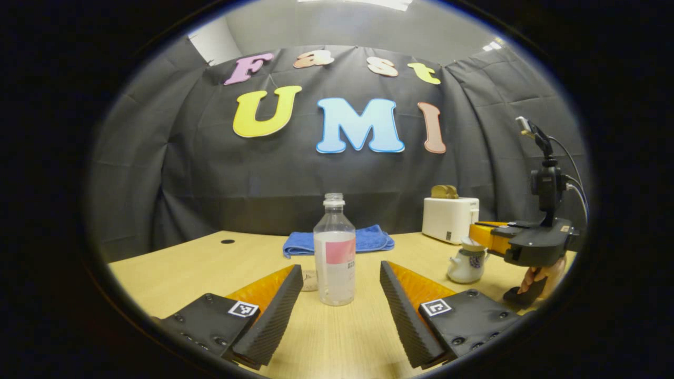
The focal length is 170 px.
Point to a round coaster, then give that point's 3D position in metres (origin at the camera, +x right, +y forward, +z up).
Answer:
(309,281), at (-0.064, 0.314, -0.221)

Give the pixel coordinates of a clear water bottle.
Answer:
(334,252)

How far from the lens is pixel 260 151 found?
654 mm

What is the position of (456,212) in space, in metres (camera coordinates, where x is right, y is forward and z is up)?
(0.384, 0.449, -0.079)

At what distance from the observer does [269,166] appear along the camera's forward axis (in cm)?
65.5

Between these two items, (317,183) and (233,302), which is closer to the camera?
(233,302)

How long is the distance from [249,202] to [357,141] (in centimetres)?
54.6

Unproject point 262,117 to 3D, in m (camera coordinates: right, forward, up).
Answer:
(-0.356, 0.657, 0.392)

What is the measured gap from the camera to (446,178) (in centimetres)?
70.8

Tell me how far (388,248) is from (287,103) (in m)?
0.809

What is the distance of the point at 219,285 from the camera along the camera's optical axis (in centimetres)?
23.7

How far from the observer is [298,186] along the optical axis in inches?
26.03

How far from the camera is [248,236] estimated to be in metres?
0.642

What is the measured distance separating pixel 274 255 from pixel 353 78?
96.7cm

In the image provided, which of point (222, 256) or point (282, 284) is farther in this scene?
point (222, 256)

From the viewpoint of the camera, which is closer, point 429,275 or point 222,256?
point 429,275

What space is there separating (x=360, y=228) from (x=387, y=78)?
912 millimetres

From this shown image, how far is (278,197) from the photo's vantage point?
25.88 inches

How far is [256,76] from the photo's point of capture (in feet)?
2.180
